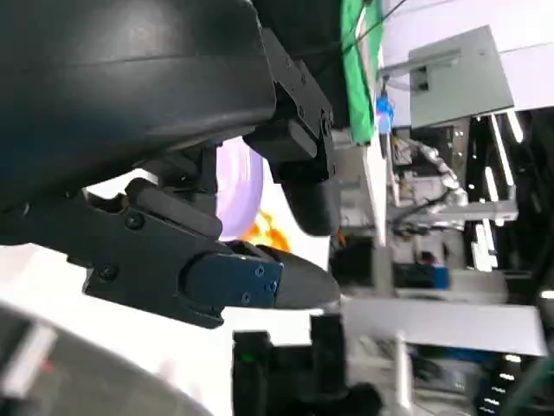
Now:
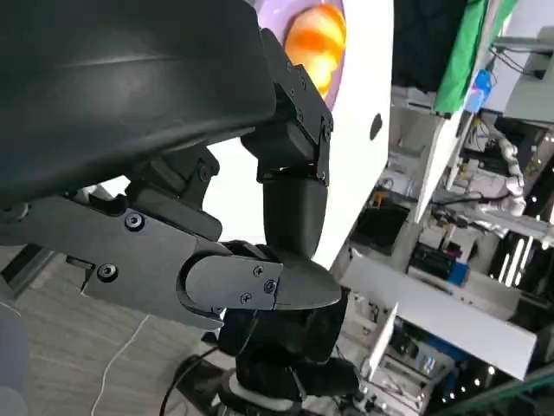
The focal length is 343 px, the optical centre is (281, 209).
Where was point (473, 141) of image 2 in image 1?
[400, 157]
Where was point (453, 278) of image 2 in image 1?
[439, 284]
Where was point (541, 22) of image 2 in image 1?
[407, 47]
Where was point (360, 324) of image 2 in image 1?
[376, 366]
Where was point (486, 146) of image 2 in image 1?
[412, 157]
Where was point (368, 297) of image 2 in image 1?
[372, 336]
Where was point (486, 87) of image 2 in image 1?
[388, 110]
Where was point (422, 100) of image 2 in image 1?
[342, 138]
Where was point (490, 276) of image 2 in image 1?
[469, 268]
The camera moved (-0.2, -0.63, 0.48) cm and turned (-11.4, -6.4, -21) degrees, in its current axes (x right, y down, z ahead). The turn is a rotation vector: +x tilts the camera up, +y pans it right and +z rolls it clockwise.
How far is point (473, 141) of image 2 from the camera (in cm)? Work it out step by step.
In image 1: (400, 157)
Lens distortion: small
With the camera's turn undone = (400, 157) rotated by (11.4, 6.4, 21) degrees = (475, 140)
Disparity in x = 475 - 473 = 2 px, too small to triangulate
Estimated depth ≈ 277.0 cm
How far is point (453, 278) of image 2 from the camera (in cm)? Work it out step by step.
In image 1: (439, 284)
Lens distortion: small
With the camera's turn undone = (439, 284) rotated by (11.4, 6.4, 21) degrees = (453, 277)
Disparity in y = 277 - 278 = -1 px, too small to triangulate
Estimated depth ≈ 457.3 cm
